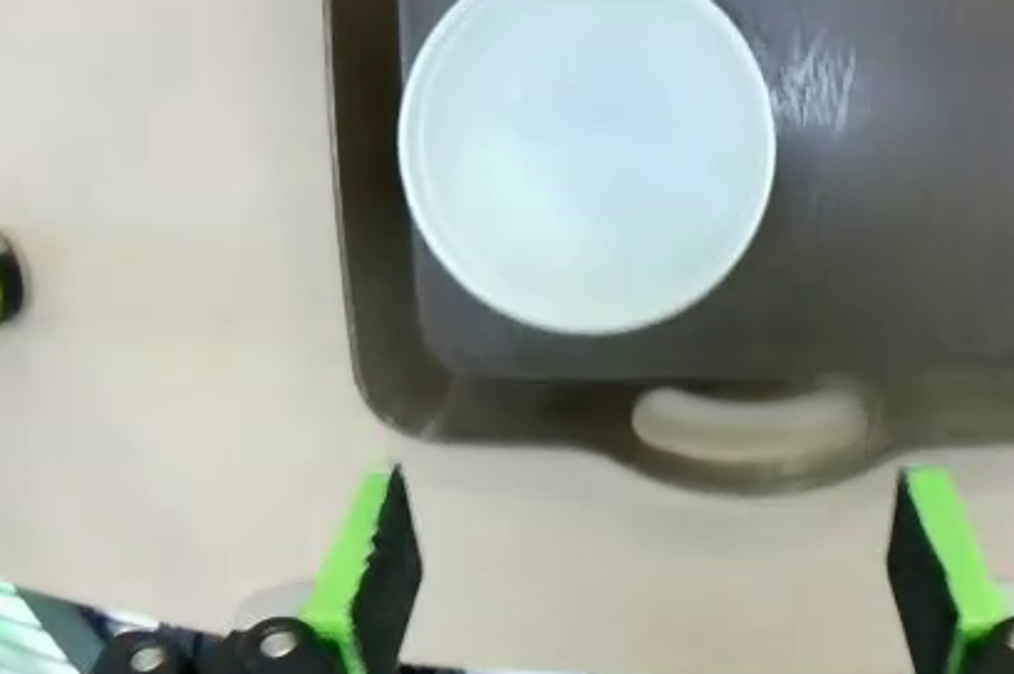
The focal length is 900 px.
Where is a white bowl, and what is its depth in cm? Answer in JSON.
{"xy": [588, 144], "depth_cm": 30.8}
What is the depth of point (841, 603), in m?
0.344
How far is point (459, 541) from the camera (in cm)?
35.6
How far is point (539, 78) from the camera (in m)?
0.296
